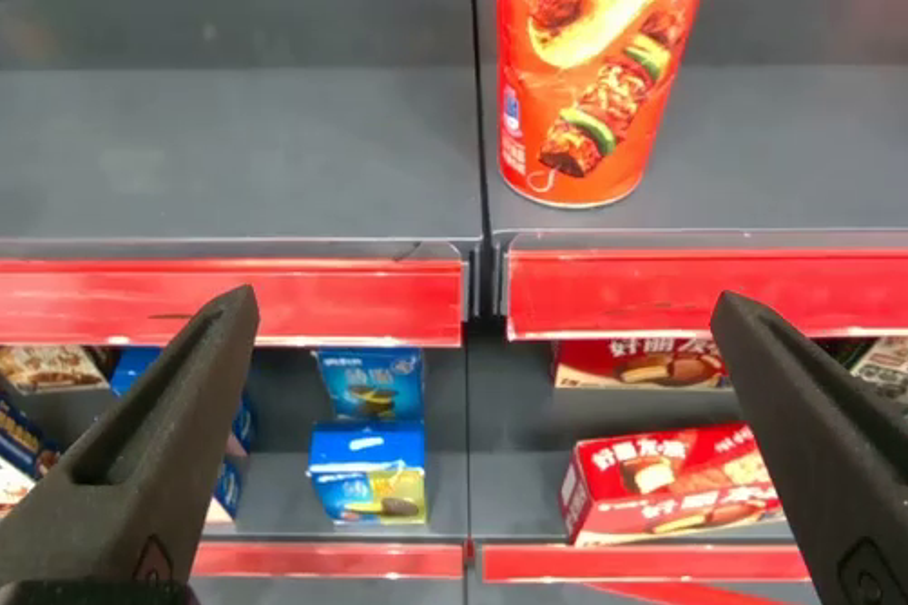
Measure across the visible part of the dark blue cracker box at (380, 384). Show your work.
Actual size ≈ 8.3 cm
Edges: (327, 384), (423, 384)
Size in pixels = 423 − 327 = 96 px
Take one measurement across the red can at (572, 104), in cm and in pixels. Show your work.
Actual size ≈ 6.2 cm
Edges: (501, 104), (664, 104)
Size in pixels = 664 − 501 = 163 px
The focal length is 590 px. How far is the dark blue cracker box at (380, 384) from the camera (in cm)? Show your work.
Distance from the camera = focal length × actual size / size in pixels = 590 × 8.3 / 96 = 51.0 cm
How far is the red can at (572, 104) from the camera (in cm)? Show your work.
Distance from the camera = focal length × actual size / size in pixels = 590 × 6.2 / 163 = 22.4 cm
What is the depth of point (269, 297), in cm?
25.2
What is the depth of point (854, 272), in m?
0.251
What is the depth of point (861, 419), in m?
0.087
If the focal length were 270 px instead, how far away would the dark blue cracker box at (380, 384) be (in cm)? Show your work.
Distance from the camera = focal length × actual size / size in pixels = 270 × 8.3 / 96 = 23.3 cm
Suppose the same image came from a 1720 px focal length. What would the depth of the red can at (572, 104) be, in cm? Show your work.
Distance from the camera = focal length × actual size / size in pixels = 1720 × 6.2 / 163 = 65.4 cm
